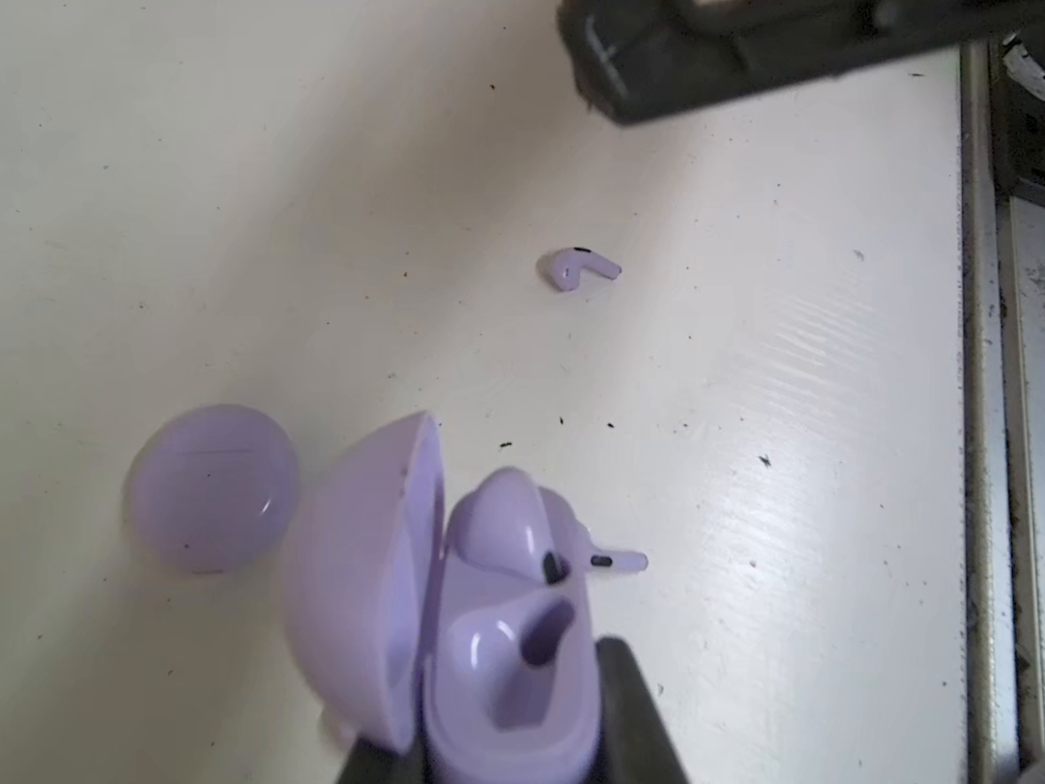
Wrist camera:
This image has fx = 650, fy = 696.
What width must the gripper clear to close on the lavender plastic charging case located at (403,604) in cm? 4.4 centimetres
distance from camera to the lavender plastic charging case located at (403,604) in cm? 7.5 centimetres
